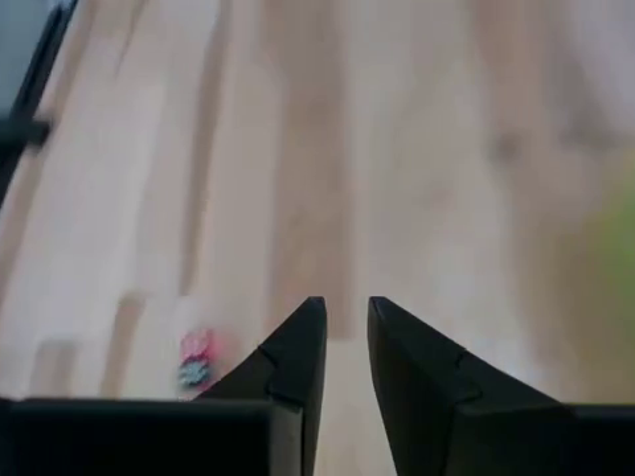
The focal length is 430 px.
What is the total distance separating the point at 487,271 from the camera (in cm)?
24.2

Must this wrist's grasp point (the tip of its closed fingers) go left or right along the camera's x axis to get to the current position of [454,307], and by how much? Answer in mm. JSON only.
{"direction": "right", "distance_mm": 65}

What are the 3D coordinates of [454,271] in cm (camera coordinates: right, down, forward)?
(7.6, 1.9, 24.3)

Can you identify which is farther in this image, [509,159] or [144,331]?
[509,159]

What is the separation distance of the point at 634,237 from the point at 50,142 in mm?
385

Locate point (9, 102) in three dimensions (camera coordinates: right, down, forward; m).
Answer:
(-0.241, -0.106, 0.332)

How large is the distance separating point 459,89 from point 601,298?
0.528 feet

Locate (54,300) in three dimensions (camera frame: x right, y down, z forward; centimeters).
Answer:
(-15.7, 3.8, 25.5)

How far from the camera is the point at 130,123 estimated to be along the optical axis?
0.313 meters

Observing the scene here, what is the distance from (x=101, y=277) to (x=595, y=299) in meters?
0.280

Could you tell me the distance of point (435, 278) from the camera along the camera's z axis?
0.794 feet

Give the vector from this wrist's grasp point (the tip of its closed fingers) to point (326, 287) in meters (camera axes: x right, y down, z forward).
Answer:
(-0.004, 0.009, 0.136)

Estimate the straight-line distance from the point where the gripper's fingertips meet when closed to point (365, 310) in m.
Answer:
0.131

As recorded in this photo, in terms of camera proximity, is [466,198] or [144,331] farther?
[466,198]

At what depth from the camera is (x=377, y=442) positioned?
208 mm

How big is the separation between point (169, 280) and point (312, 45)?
208 millimetres

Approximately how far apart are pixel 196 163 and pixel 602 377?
10.38 inches

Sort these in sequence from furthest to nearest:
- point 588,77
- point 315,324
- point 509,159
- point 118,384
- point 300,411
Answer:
point 588,77 → point 509,159 → point 118,384 → point 315,324 → point 300,411

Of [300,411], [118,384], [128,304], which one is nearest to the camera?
[300,411]

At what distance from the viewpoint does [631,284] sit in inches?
9.12

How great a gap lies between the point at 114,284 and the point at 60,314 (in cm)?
3.5

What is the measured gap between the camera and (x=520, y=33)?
1.049ft

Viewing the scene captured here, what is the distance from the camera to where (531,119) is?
285 mm

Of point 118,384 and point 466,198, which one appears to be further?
point 466,198

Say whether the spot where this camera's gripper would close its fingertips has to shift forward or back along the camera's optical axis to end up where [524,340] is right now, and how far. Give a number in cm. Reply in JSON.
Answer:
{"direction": "forward", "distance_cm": 11.4}

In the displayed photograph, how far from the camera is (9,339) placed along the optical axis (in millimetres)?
246

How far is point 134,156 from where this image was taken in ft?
0.982
